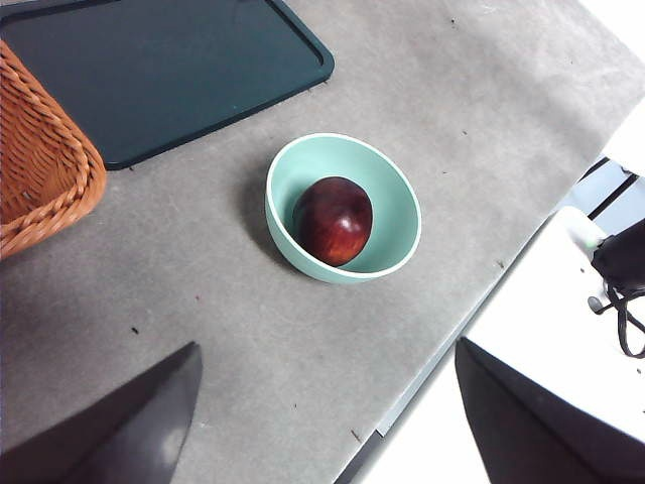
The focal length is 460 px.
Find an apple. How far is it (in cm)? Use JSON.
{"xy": [333, 212], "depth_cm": 32.1}
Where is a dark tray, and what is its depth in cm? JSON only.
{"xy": [148, 75], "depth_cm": 37.8}
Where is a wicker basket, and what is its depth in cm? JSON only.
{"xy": [52, 171], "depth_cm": 27.1}
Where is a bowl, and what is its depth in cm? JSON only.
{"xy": [314, 156], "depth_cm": 36.4}
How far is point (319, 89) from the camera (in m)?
0.453
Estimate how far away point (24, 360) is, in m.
0.258
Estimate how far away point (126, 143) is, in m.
0.341
